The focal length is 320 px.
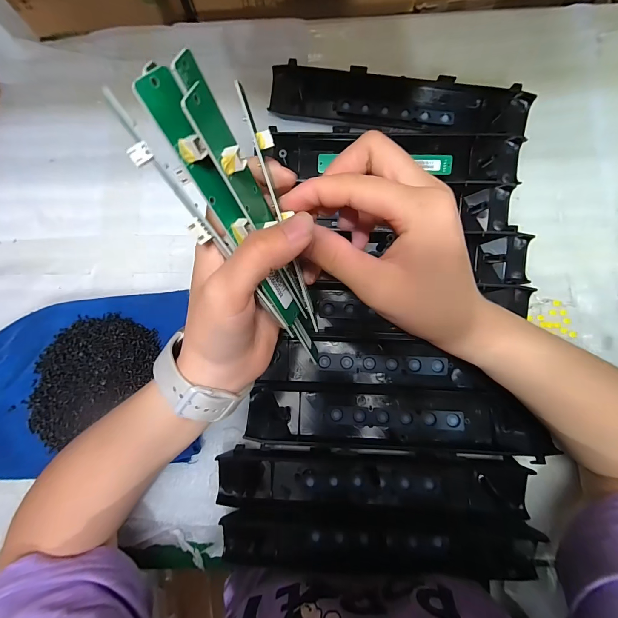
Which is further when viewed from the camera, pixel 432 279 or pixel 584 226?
pixel 584 226

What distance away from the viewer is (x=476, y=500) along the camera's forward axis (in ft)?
0.951

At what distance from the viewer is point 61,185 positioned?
0.360 meters

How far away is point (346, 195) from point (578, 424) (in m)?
0.227

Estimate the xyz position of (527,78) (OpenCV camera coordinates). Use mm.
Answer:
(244, -257, 362)

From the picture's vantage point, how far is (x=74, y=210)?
0.357 meters

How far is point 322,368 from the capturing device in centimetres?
31.8

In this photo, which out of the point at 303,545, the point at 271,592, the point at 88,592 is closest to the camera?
the point at 88,592

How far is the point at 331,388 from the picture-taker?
315 millimetres

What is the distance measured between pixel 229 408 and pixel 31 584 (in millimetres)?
175

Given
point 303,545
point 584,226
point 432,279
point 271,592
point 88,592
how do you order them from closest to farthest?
point 432,279 < point 88,592 < point 271,592 < point 303,545 < point 584,226

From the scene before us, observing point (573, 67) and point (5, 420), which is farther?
point (573, 67)

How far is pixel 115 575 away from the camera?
0.240m

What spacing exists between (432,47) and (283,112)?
186 millimetres

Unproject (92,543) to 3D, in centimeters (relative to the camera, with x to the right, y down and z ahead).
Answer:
(-16.1, 17.5, 24.2)

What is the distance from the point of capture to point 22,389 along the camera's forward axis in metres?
0.321

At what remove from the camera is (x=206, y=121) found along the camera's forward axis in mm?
125

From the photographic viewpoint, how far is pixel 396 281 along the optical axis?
6.46 inches

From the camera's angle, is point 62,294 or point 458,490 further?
point 62,294

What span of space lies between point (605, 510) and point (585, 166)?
32.5 cm

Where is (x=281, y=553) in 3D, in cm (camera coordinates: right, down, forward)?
(-2.5, 22.0, 29.2)

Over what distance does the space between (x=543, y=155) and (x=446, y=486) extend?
356mm

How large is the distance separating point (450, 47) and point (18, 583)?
0.613 meters
